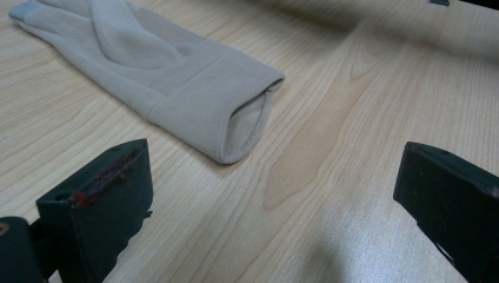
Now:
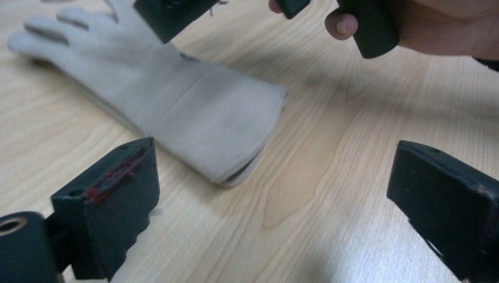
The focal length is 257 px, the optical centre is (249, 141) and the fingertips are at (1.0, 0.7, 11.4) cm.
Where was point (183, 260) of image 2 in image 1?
[180, 238]
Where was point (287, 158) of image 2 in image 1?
[289, 138]
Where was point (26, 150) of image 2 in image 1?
[14, 123]
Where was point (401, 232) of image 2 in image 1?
[404, 216]
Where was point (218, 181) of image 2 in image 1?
[218, 158]
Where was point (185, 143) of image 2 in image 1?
[183, 125]
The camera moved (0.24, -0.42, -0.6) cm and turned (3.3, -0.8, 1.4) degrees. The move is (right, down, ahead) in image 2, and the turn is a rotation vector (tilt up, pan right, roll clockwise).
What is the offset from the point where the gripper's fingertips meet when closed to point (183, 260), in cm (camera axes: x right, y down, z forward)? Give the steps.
In image 1: (180, 238)
Lens distortion: small
Without the rotation = (180, 238) rotated by (-3.3, 0.8, -1.4) degrees = (185, 257)
Parallax in y = 257 - 260 = -3 px, too small to triangulate
Estimated depth ≈ 11.7 cm
Right of the camera = (x - centre x) * depth / focal length = (183 - 249) * 11.7 / 257 = -3.0 cm
Down from the camera = (y - centre y) * depth / focal length = (260 - 141) * 11.7 / 257 = 5.4 cm
From the fingertips = (right, down, depth) - fingertips = (-3.0, 5.4, 11.7) - (1.0, 0.7, 11.4) = (-4.0, 4.7, 0.3) cm
Would closing now pinch that exact spot? no
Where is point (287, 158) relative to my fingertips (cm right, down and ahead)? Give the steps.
In image 1: (289, 138)
Lens distortion: small
Without the rotation = (289, 138) rotated by (-3.3, 0.8, -1.4) degrees = (293, 152)
Parallax in x = 293 - 287 = 6 px, too small to triangulate
Estimated depth ≈ 16.1 cm
Right of the camera = (x - centre x) * depth / focal length = (287 - 249) * 16.1 / 257 = 2.4 cm
Down from the camera = (y - centre y) * depth / focal length = (158 - 141) * 16.1 / 257 = 1.1 cm
From the fingertips = (right, down, depth) - fingertips = (2.4, 1.1, 16.1) - (1.0, 0.7, 11.4) = (1.4, 0.4, 4.7) cm
Would closing now pinch that exact spot? no
